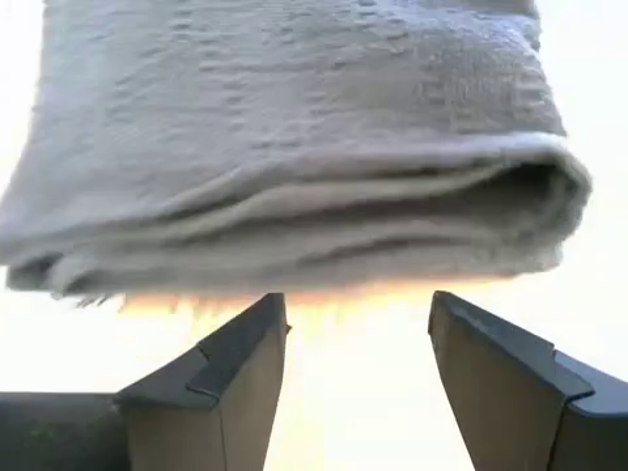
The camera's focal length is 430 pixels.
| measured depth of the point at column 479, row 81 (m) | 0.152 |
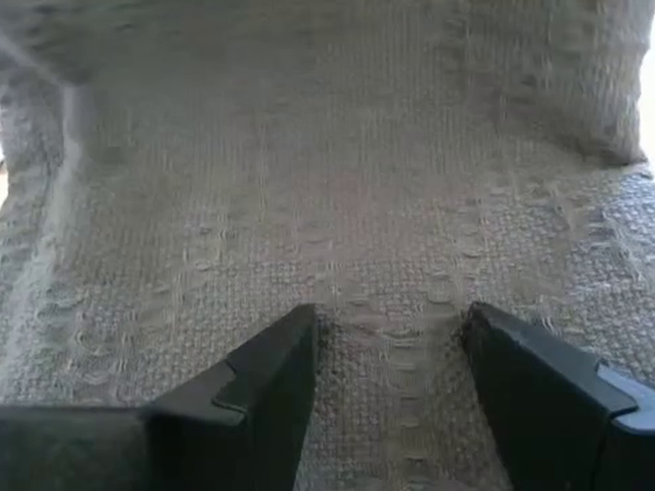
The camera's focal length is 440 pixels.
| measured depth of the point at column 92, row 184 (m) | 0.133 |
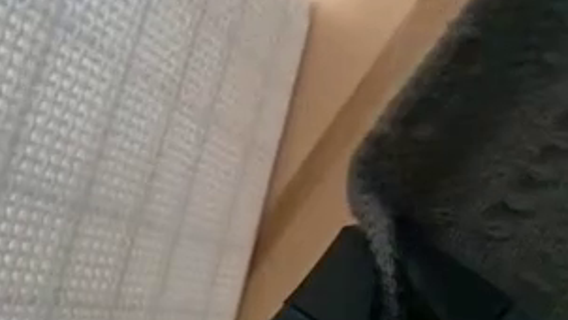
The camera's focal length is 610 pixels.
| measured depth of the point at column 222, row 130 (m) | 0.215 |
